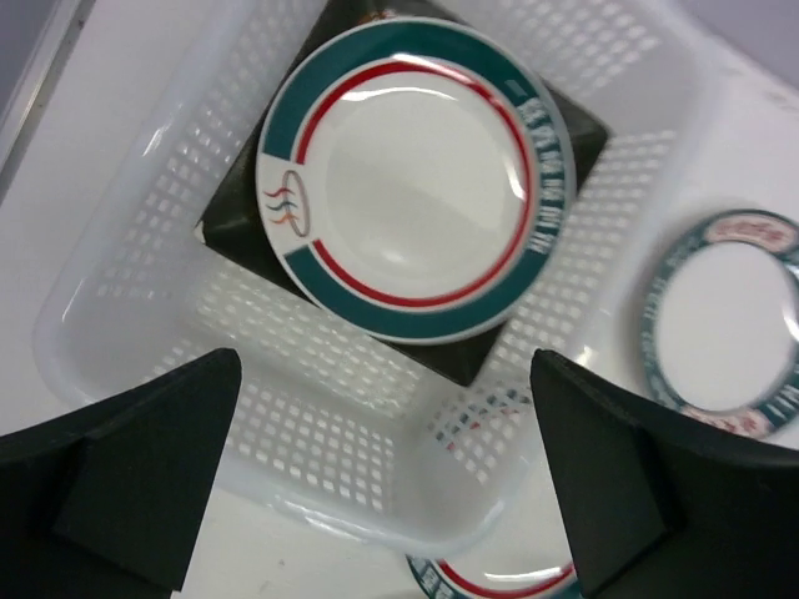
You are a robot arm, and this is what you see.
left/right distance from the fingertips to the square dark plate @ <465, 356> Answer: Right 4.7 centimeters
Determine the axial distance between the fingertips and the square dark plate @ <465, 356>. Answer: 9.8 centimeters
